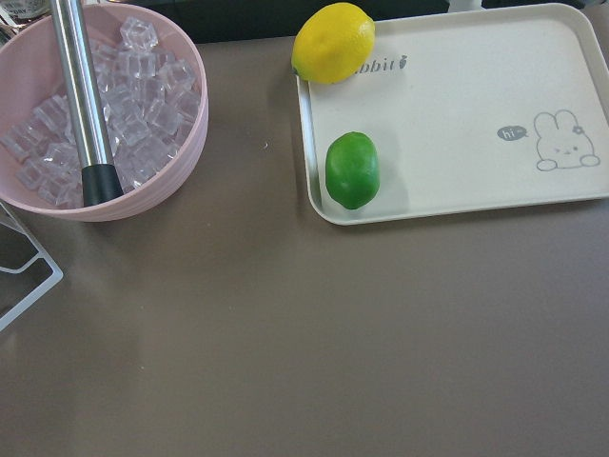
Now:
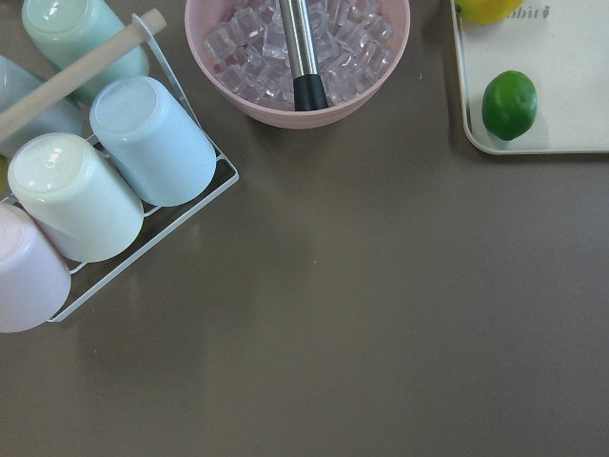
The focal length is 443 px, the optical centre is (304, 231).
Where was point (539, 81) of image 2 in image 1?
[395, 138]
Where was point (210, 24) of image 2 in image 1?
[14, 116]
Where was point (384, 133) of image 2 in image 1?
[226, 211]
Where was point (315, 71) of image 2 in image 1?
[105, 160]
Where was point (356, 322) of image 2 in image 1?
[187, 437]
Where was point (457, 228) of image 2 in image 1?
[305, 314]
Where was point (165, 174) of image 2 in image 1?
out of view
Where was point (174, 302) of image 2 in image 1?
out of view
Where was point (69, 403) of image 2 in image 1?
out of view
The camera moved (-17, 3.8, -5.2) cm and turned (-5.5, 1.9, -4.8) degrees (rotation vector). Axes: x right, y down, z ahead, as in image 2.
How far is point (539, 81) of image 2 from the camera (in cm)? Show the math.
Match in image 1: (395, 138)
Lens distortion: small
Without the rotation = (395, 138) rotated by (5.5, -1.9, 4.8) degrees = (391, 101)
Shift in x = 391 - 539 = -148 px
Pixels from centre = 391 - 304 = 87 px
Depth = (focal length · move right - pixels from centre · move ahead) / shift = (443 · (-17) - 87 · (-5.2)) / (-148) = (-7531 - (-452.4)) / (-148) = -7078.6 / (-148) = 47.8 cm
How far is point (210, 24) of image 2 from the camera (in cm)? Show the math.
Match in image 1: (14, 116)
Lens distortion: small
Without the rotation = (14, 116) rotated by (5.5, -1.9, 4.8) degrees = (-5, 40)
Shift in x = -5 - 210 = -215 px
Pixels from centre = -5 - 304 = -309 px
Depth = (focal length · move right - pixels from centre · move ahead) / shift = (443 · (-17) - (-309) · (-5.2)) / (-215) = (-7531 - 1606.8) / (-215) = -9137.8 / (-215) = 42.5 cm
